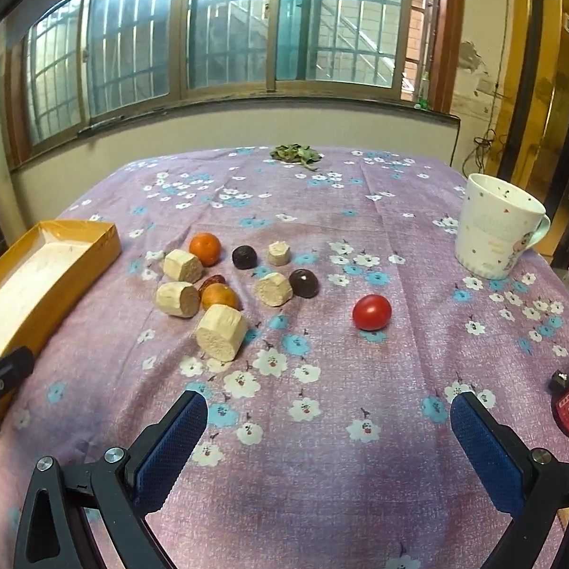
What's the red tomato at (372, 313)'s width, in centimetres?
around 3.2 centimetres
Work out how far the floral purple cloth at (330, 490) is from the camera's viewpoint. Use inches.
around 5.7 inches
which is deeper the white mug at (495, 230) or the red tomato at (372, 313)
the white mug
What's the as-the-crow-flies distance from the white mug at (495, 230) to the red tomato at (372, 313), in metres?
around 0.170 metres
